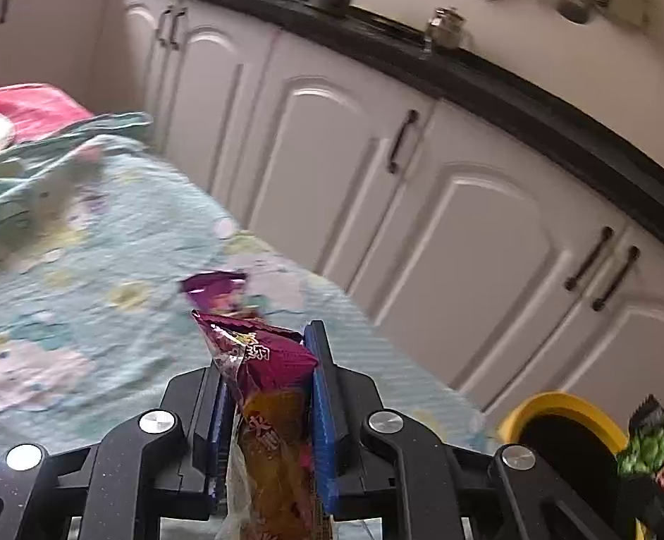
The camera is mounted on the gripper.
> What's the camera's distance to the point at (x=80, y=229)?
12.6 inches
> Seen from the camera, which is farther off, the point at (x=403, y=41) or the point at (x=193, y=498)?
The point at (x=403, y=41)
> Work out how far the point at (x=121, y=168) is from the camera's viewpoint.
16.0 inches
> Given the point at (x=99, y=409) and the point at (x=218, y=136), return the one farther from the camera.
The point at (x=218, y=136)
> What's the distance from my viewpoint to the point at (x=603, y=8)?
33.0 inches
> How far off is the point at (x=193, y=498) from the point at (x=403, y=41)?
45.2 inches
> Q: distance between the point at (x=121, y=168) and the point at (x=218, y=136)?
27.4 inches
